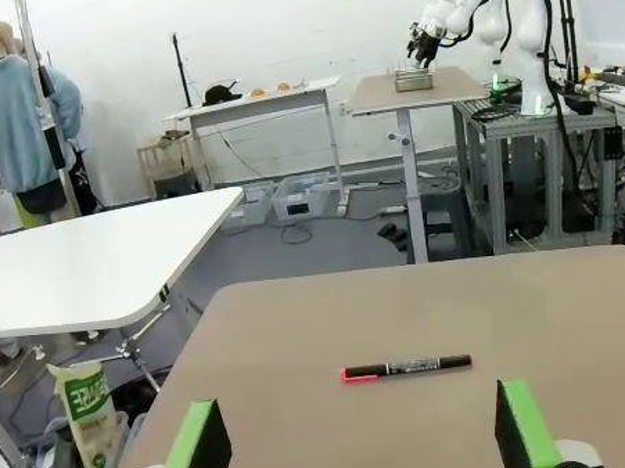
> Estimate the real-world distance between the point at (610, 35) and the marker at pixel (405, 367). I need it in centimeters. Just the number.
217.8
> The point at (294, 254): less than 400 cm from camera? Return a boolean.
true
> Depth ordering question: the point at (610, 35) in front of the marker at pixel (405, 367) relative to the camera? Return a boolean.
false
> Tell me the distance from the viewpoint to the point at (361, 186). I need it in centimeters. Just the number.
387.8
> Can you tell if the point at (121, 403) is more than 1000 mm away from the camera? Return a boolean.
true
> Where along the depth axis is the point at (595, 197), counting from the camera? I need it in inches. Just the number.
89.0
